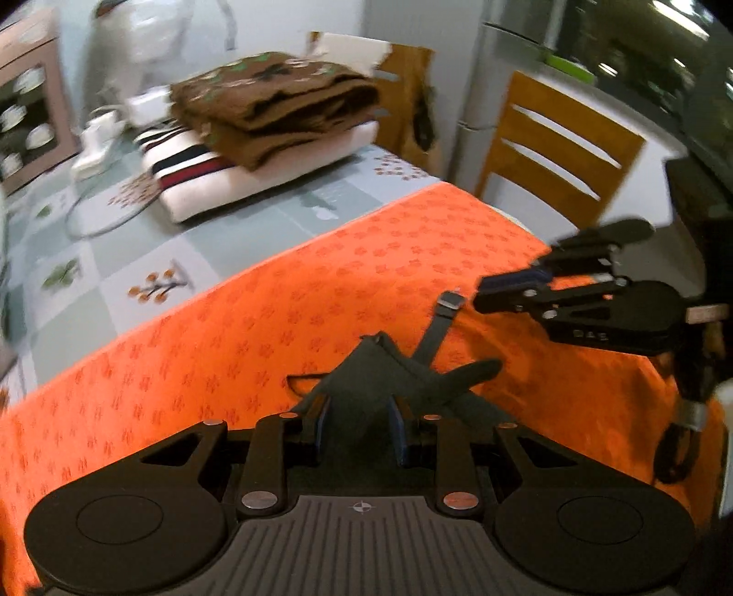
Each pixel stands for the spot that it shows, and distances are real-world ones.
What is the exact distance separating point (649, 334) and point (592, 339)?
1.45 inches

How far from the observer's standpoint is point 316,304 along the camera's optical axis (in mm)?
267

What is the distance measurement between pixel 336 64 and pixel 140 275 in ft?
1.084

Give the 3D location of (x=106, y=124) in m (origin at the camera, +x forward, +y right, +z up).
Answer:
(0.374, -0.418, 0.320)

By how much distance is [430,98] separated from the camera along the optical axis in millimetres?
782

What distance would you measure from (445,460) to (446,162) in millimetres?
1233

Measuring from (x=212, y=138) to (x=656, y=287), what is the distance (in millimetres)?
379

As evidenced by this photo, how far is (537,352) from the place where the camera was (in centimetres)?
25.9

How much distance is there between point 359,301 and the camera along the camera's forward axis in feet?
0.896

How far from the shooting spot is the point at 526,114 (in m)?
0.756

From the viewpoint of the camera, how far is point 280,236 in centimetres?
31.6

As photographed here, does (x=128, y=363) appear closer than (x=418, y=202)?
Yes

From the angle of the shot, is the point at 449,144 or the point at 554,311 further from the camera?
the point at 449,144

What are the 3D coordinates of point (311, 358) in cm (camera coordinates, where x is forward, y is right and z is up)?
(23.7, -3.5, -2.6)

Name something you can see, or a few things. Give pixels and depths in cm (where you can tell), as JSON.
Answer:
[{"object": "orange cloth", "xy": [274, 298], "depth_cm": 26.6}, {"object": "folded brown garment", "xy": [274, 106], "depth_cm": 27.0}, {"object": "small metal clasp", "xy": [451, 300], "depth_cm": 27.3}, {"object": "dark garment", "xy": [385, 380]}, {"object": "strap", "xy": [435, 332], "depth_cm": 25.9}]

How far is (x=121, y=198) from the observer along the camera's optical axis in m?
0.348

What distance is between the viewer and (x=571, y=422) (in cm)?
22.1

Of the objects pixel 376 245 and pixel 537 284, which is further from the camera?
pixel 376 245
